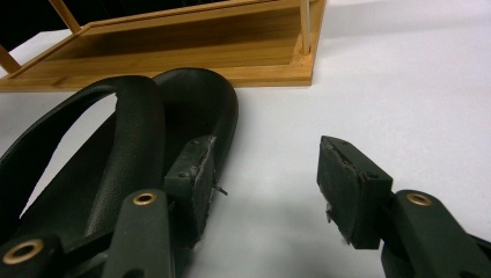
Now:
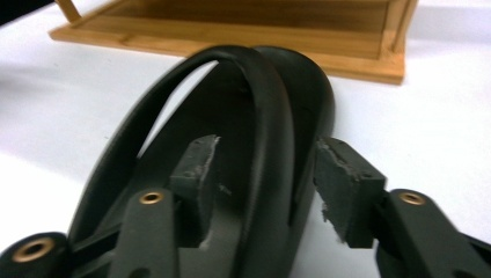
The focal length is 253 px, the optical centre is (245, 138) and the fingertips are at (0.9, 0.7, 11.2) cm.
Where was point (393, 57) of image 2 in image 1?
[302, 59]
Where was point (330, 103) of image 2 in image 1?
[231, 116]
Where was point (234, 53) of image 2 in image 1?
[116, 85]
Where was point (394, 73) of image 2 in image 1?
[302, 75]
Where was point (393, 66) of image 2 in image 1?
[301, 68]
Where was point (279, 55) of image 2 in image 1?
[191, 75]
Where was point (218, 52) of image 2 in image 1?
[100, 86]
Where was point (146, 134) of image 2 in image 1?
[38, 180]
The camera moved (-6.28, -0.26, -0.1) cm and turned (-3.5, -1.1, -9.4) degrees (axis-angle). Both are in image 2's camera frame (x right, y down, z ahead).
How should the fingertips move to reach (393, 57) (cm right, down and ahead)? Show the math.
Same point in image 1: (302, 59)
Lens distortion: small
With the camera's turn undone = (302, 59) rotated by (3.5, 1.1, 9.4) degrees = (322, 52)
Parallax in x = 322 − 393 = -71 px
Pixels from centre = 322 − 245 = 77 px
Depth = (focal length × move right − pixels from centre × move ahead) ÷ parallax = (253 × (-6.28) − 77 × (-0.1)) ÷ (-71) = (-1588.84 − (-7.7)) ÷ (-71) = -1581.14 ÷ (-71) = 22.3 cm
Right of the camera ≈ 13.2 cm
Down from the camera ≈ -7.3 cm
Offset = (right, down, depth) − fingertips = (13.2, -7.3, 22.3) − (0.9, 0.7, 11.2) = (12.3, -8.0, 11.1) cm
Between the fingers? no
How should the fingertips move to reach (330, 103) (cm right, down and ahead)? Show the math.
Same point in image 1: (231, 116)
Lens distortion: small
With the camera's turn undone = (231, 116) rotated by (3.5, 1.1, 9.4) degrees = (241, 99)
Parallax in x = 241 − 330 = -89 px
Pixels from centre = 241 − 245 = -4 px
Depth = (focal length × move right − pixels from centre × move ahead) ÷ parallax = (253 × (-6.28) − (-4) × (-0.1)) ÷ (-89) = (-1588.84 − 0.4) ÷ (-89) = -1589.24 ÷ (-89) = 17.9 cm
Right of the camera = (x − centre x) × depth ÷ focal length = (330 − 245) × 17.9 ÷ 253 = 6.0 cm
Down from the camera = (y − centre y) × depth ÷ focal length = (103 − 138) × 17.9 ÷ 253 = -2.5 cm
Offset = (right, down, depth) − fingertips = (6.0, -2.5, 17.9) − (0.9, 0.7, 11.2) = (5.1, -3.2, 6.7) cm
Between the fingers? no
